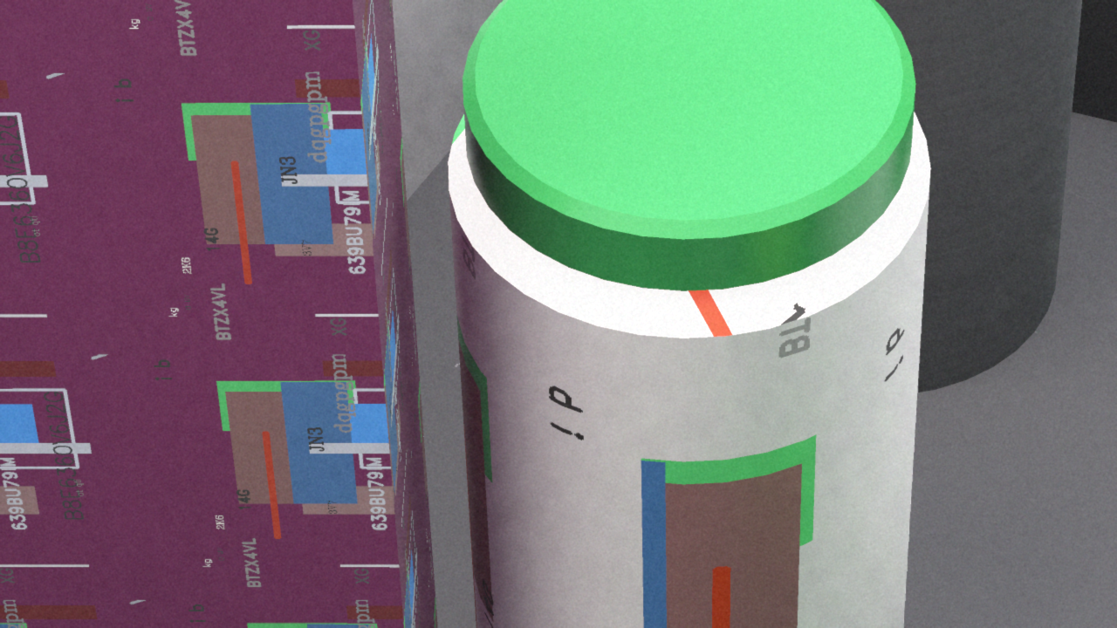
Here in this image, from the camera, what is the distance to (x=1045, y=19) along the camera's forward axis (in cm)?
71.0

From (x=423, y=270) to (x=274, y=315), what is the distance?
20.8 cm

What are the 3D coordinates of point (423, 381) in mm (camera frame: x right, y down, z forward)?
(-26, 13, 770)

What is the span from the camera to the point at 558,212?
1.933 feet

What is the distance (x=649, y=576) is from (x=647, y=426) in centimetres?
3.6

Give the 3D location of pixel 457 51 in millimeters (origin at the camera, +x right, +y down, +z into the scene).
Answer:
(-21, -54, 803)

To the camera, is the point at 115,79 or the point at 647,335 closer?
the point at 115,79

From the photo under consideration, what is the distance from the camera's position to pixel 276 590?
2.064 feet

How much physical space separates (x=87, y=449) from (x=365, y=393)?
1.79 inches

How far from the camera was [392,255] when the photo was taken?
61.1 cm

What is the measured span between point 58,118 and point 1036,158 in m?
0.24

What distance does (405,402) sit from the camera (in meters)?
0.64

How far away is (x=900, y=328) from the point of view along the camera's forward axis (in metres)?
0.62

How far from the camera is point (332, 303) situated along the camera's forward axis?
0.58m

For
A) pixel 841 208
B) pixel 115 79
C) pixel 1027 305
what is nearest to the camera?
pixel 115 79

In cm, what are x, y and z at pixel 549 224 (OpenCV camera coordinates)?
(-0.1, -1.4, 59.3)

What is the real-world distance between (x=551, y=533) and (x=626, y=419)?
0.120 ft

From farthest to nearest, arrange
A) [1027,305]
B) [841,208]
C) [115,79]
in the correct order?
[1027,305]
[841,208]
[115,79]

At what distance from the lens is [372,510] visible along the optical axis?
0.61 meters

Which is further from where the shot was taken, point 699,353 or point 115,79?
point 699,353

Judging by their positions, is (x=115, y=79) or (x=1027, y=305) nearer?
(x=115, y=79)

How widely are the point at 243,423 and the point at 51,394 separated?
0.03 meters

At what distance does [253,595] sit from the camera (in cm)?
63.0
